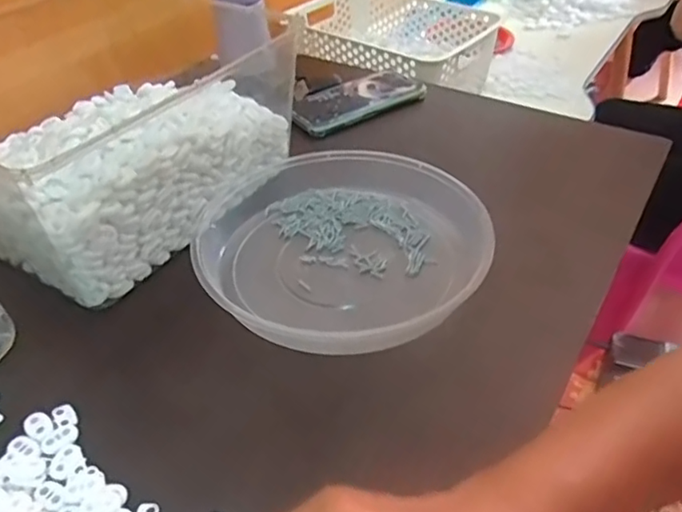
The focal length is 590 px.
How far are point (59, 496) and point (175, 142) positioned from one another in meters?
0.261

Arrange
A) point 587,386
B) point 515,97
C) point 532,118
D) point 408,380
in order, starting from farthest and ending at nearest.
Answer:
point 515,97 → point 587,386 → point 532,118 → point 408,380

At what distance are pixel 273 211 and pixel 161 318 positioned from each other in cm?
15.2

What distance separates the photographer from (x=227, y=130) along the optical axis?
0.503m

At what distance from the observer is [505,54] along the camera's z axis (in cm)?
107.9

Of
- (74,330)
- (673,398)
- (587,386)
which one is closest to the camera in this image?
(673,398)

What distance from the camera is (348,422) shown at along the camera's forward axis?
37.7 cm

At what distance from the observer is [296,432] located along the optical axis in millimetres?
372

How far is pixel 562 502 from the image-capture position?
266mm

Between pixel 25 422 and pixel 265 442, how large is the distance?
0.523ft

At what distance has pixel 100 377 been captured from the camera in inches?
16.42

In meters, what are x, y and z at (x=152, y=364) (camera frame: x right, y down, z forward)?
(-0.135, 0.078, 0.423)

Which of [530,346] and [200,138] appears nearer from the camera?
[530,346]

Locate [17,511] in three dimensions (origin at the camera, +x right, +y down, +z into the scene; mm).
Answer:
(-180, 143, 330)

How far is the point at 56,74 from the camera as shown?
0.748 meters

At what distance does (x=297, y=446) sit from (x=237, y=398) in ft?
0.180

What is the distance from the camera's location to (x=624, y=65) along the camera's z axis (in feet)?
6.040

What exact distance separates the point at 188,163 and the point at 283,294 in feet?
0.426

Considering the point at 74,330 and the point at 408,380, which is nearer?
the point at 408,380

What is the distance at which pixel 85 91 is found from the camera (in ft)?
2.474

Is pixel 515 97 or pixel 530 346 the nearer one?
pixel 530 346

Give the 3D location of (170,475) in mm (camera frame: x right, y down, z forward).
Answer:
(-102, 132, 355)

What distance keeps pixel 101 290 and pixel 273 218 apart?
0.164 m
